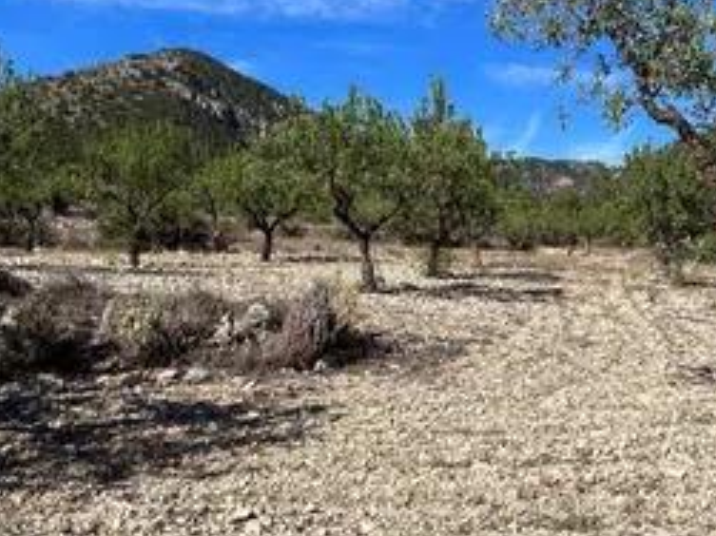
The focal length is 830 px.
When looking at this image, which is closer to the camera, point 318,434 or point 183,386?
point 318,434

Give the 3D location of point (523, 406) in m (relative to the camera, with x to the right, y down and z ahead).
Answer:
(2.64, 2.22, 13.21)

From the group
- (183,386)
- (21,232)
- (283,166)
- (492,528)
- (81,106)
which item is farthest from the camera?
(21,232)

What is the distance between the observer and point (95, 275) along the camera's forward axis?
89.2ft

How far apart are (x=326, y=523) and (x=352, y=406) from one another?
15.4 ft

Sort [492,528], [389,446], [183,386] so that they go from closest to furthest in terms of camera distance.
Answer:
1. [492,528]
2. [389,446]
3. [183,386]

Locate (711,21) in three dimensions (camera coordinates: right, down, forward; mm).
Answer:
(4307, -2996, 10089)

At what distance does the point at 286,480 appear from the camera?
31.4ft

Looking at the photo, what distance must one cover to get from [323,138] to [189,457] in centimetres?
2098

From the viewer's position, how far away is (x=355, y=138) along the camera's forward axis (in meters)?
30.4

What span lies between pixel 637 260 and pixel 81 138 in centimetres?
3799

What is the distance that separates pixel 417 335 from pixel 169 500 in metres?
10.9

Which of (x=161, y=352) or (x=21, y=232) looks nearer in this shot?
(x=161, y=352)

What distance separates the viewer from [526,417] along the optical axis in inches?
493

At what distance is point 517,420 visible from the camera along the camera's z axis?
12357 mm

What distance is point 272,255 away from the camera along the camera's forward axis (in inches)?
2030

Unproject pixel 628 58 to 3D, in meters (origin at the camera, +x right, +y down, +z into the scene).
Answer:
(3.36, -2.59, 10.28)

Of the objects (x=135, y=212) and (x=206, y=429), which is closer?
(x=206, y=429)

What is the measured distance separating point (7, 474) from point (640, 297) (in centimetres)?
2591

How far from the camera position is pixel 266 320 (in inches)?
648

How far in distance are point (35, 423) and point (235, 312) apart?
5.47m

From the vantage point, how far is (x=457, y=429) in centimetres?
1185

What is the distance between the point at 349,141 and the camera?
30248 millimetres
